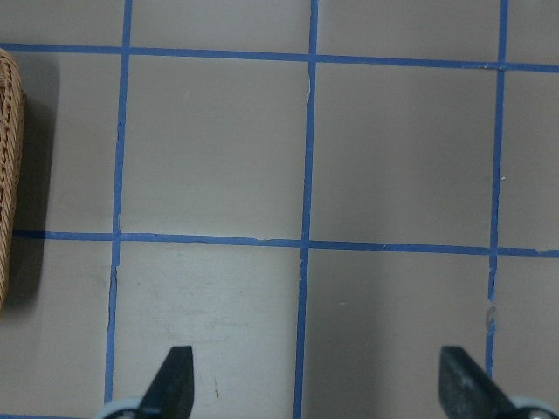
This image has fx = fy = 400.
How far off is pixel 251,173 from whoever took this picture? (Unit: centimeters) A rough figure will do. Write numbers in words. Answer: fifty-one centimetres
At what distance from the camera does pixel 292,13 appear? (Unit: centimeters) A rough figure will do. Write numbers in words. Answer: fifty-one centimetres
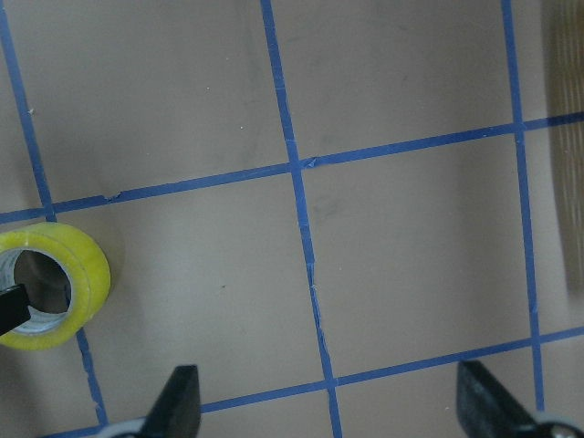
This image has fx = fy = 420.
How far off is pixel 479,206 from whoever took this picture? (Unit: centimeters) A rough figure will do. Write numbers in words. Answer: forty-five centimetres
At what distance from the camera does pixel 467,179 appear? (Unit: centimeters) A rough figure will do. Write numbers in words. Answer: forty-four centimetres
